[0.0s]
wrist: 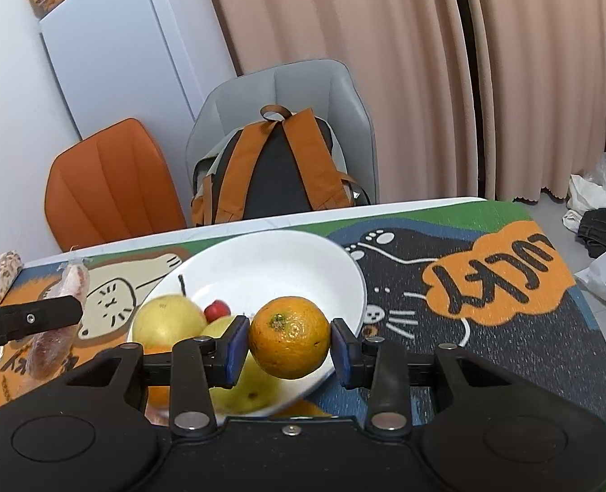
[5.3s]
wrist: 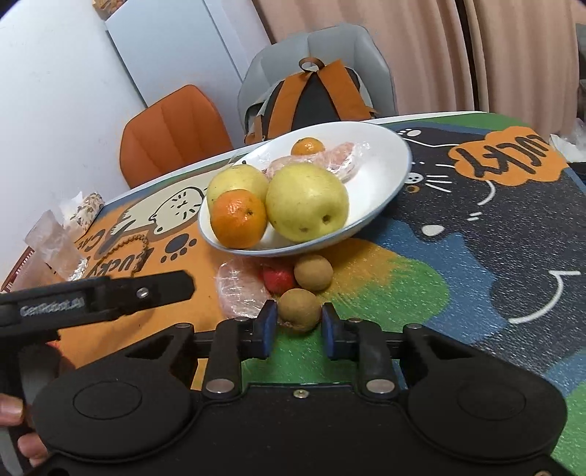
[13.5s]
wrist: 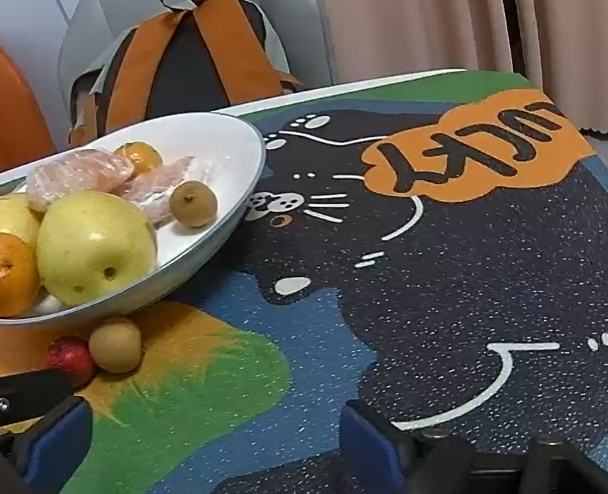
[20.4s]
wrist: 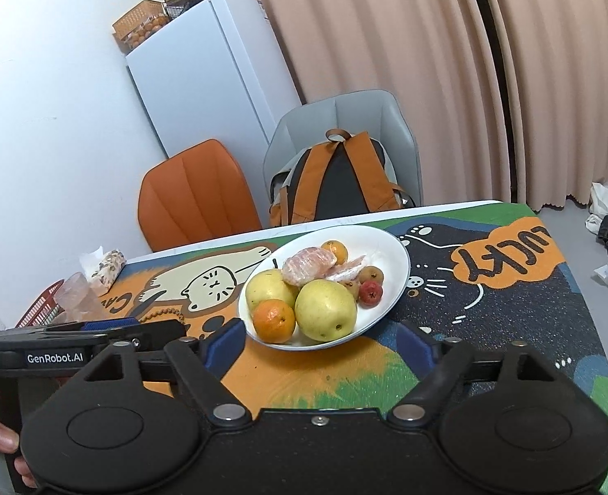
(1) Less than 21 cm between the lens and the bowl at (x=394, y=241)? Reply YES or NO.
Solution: NO
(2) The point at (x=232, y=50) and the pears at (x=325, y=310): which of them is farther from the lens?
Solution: the point at (x=232, y=50)
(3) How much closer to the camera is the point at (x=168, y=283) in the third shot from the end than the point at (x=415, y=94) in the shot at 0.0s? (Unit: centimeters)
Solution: 109.5 cm
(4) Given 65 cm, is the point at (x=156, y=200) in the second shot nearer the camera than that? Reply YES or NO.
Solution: YES
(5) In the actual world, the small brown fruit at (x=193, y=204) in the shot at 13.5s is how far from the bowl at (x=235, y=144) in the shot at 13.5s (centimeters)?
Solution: 5.4 cm
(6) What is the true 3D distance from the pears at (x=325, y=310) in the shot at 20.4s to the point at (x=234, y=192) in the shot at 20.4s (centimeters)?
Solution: 91.1 cm
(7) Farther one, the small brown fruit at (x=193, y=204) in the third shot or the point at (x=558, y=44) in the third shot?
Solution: the point at (x=558, y=44) in the third shot
